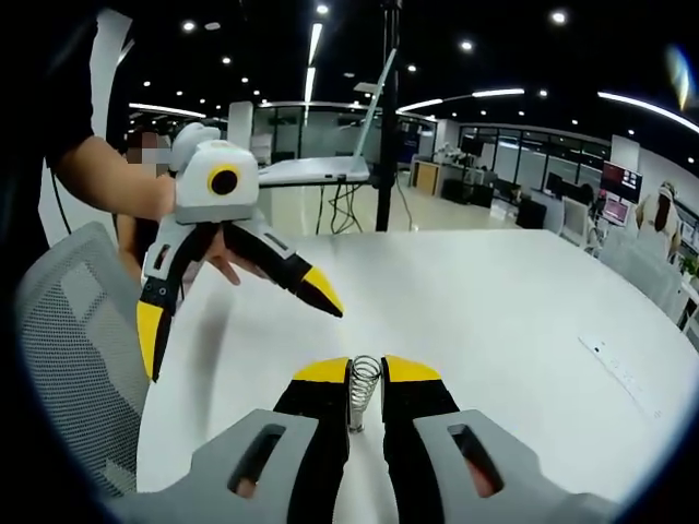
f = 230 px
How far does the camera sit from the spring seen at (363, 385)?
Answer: 11.5 centimeters
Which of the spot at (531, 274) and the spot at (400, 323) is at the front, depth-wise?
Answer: the spot at (400, 323)
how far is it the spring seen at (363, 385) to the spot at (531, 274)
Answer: 48.6 centimeters
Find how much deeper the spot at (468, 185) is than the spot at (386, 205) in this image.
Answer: 409.1 centimeters
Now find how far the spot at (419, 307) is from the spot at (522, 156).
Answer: 618.8 centimeters
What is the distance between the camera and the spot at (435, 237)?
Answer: 56.3 centimeters
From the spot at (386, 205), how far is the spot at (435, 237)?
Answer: 16.1 centimeters
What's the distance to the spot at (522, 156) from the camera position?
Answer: 428.0 centimeters
